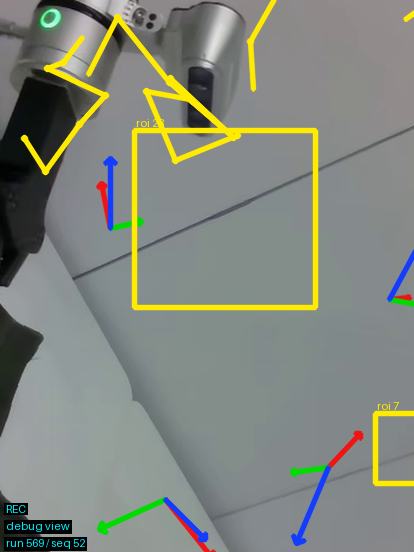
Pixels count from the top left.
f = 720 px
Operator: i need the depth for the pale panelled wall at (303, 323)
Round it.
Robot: Approx. 86 cm.
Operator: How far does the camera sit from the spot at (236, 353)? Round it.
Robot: Approx. 88 cm.
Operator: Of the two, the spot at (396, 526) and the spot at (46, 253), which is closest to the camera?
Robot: The spot at (46, 253).
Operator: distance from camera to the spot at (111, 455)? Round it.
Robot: Approx. 75 cm.
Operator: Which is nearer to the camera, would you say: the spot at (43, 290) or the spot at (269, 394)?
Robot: The spot at (43, 290).
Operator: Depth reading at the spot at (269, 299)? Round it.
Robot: Approx. 85 cm.
